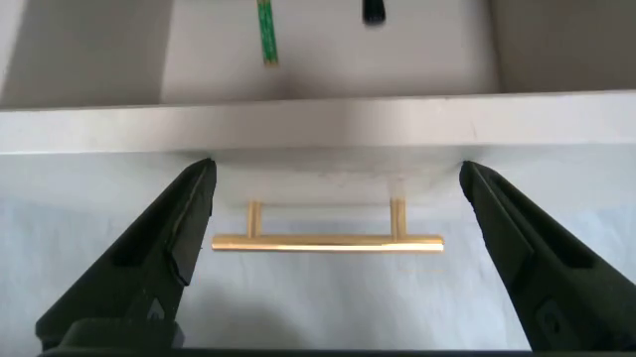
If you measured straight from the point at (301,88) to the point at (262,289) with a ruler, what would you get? 17.7 cm
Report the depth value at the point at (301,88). 28.1 cm
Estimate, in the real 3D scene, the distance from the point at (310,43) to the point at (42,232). 30.9 cm
